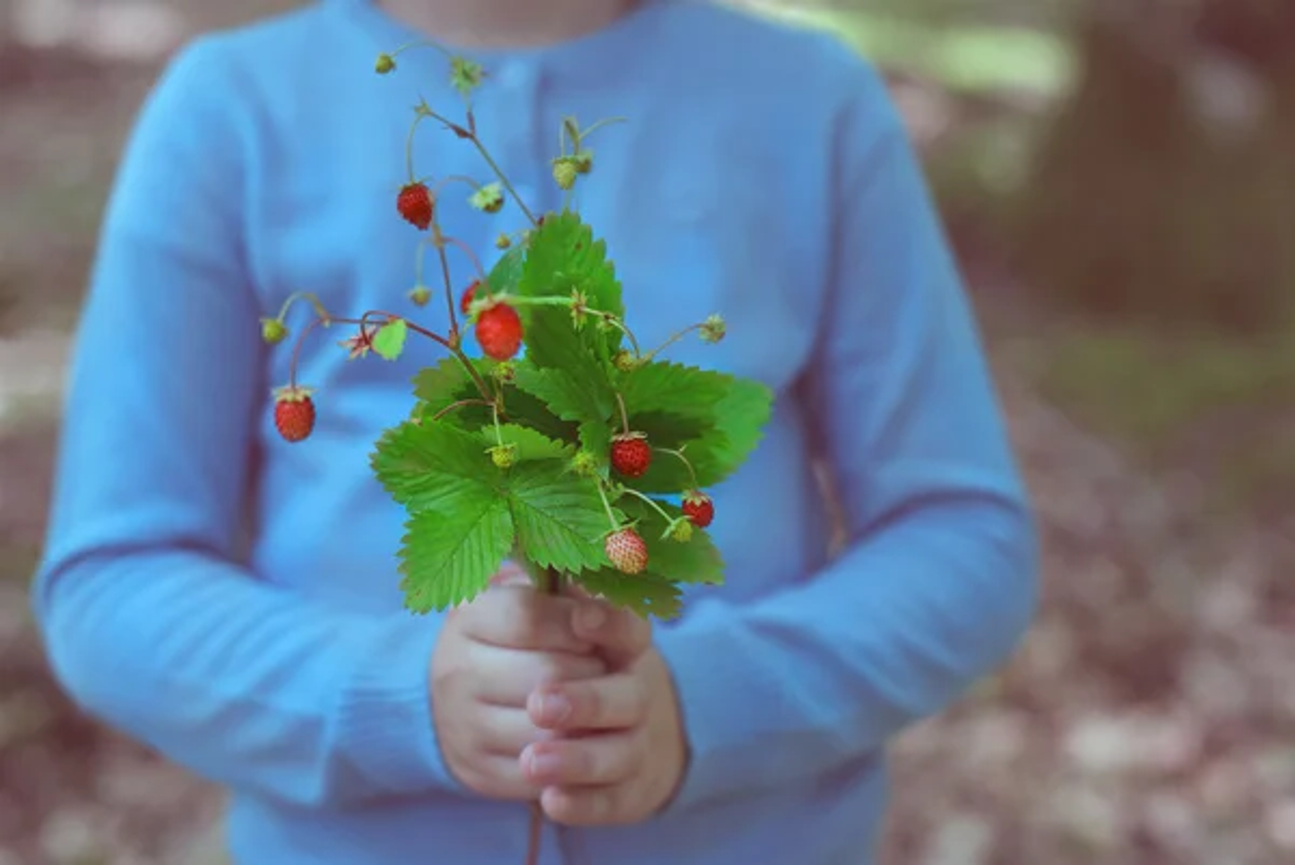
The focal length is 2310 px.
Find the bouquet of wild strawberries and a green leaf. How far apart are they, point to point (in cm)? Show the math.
Bouquet of wild strawberries: pixel (542, 413), depth ≈ 69.7 cm
Green leaf: pixel (557, 279), depth ≈ 68.7 cm
Difference across the image ≈ 4.0 cm
Depth difference = 69.7 − 68.7 = 1.0 cm
Straight-line distance = √(difference across the image² + depth difference²) = √(4.0² + 1.0²) = 4.1 cm
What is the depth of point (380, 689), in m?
0.890
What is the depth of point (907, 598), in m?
0.957
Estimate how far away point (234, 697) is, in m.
0.912
